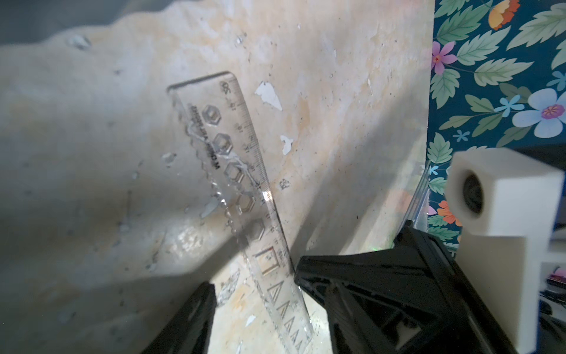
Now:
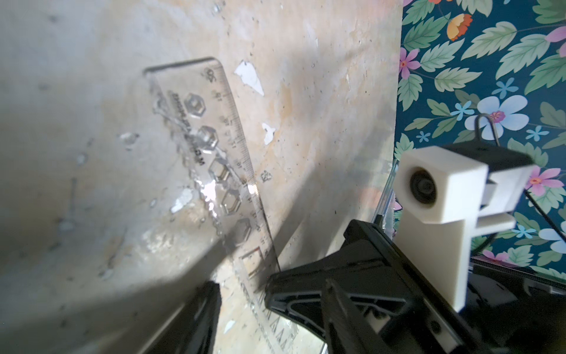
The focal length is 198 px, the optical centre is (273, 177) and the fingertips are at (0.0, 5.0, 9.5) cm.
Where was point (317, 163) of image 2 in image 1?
[337, 169]
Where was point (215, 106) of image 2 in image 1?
[229, 114]
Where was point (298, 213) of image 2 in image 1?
[316, 218]
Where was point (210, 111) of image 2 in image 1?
[225, 119]
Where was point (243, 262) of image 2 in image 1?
[257, 260]
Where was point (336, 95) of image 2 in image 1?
[357, 101]
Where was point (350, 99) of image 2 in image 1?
[373, 103]
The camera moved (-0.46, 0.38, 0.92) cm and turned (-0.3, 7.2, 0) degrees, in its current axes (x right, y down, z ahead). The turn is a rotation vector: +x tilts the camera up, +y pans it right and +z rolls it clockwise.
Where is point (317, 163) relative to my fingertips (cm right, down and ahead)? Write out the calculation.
In image 1: (337, 169)
Lens distortion: small
Without the rotation = (337, 169) rotated by (0.3, -7.2, 0) degrees = (310, 168)
Disparity in x = 310 - 317 = -7 px, too small to triangulate
Depth by eye ~ 16.0 cm
Right of the camera = (x - centre x) * depth / focal length = (317 - 273) * 16.0 / 198 = 3.6 cm
Down from the camera = (y - centre y) * depth / focal length = (163 - 177) * 16.0 / 198 = -1.1 cm
From the fingertips = (right, down, depth) - fingertips = (3.6, -1.1, 16.0) - (0.0, 5.0, 9.5) = (3.6, -6.1, 6.5) cm
Between the fingers? no
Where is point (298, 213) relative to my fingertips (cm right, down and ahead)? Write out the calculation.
In image 1: (316, 218)
Lens distortion: small
Without the rotation = (316, 218) rotated by (0.3, -7.2, 0) degrees = (290, 216)
Disparity in x = 290 - 298 = -8 px, too small to triangulate
Depth by eye ~ 14.3 cm
Right of the camera ~ 1.8 cm
Down from the camera ~ 2.4 cm
From the fingertips = (right, down, depth) - fingertips = (1.8, 2.4, 14.3) - (0.0, 5.0, 9.5) = (1.8, -2.6, 4.8) cm
Between the fingers? no
